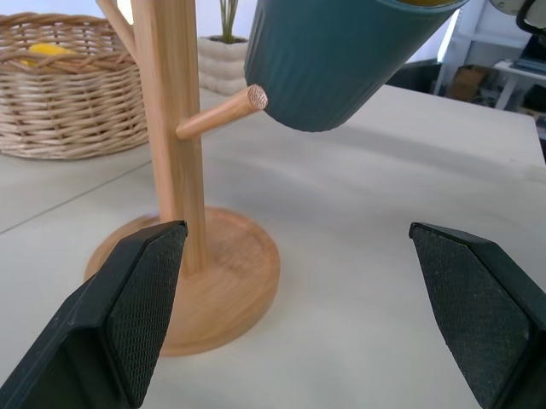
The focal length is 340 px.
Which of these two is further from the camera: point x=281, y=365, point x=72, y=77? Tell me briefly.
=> Point x=72, y=77 is farther.
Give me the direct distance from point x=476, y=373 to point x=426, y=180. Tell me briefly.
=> approx 334 millimeters
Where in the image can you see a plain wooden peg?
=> x=217, y=115
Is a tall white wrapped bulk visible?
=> no
